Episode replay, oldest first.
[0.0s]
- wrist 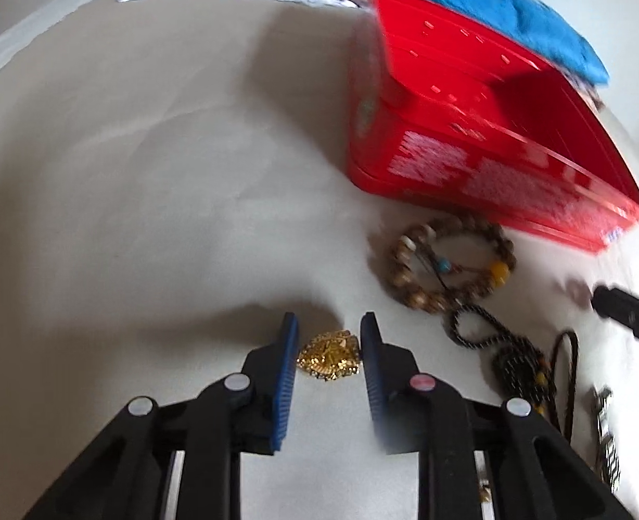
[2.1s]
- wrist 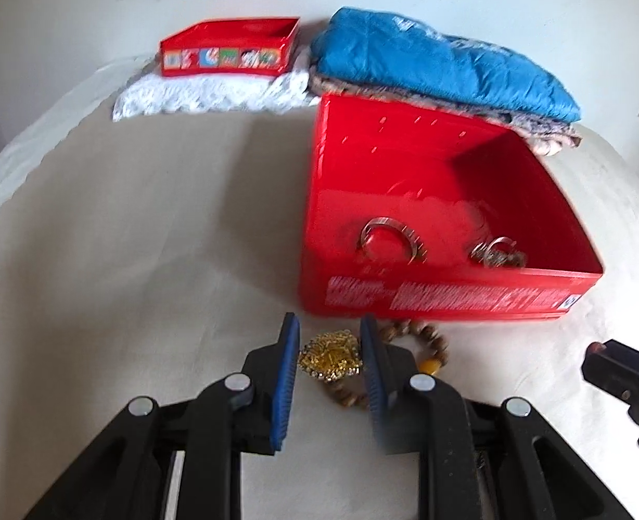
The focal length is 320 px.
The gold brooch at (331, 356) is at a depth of 12.2 centimeters.
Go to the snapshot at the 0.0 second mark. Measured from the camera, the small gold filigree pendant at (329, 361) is 11.9 centimeters away.
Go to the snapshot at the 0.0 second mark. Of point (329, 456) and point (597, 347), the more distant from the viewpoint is point (597, 347).
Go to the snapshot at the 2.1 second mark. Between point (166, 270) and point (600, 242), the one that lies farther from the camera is point (600, 242).
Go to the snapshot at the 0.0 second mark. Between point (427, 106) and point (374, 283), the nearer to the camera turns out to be point (427, 106).
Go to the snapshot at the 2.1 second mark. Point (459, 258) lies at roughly 27.4 centimeters from the camera.
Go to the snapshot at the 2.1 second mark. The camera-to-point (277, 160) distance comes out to 33.9 centimeters.
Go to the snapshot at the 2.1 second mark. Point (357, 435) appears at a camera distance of 17.7 centimeters.
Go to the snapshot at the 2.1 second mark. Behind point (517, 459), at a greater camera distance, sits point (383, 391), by 3.0 centimeters.
